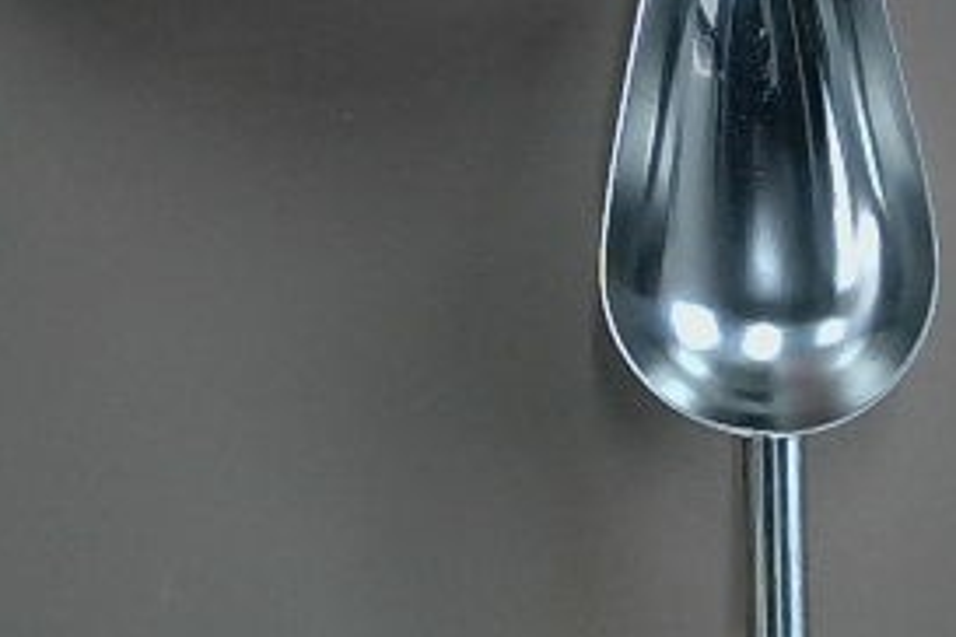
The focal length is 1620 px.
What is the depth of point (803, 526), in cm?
47.2
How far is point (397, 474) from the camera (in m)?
0.51
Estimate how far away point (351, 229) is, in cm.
49.4
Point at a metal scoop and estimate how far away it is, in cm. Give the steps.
Position in the image: (768, 229)
Edges: (609, 331), (908, 364)
Size in the image = √((908 - 609)² + (364 - 331)²) = 301 px
True size ≈ 8.7 cm
Depth = focal length · true size / size in the image = 1620 · 8.7 / 301 = 46.8 cm
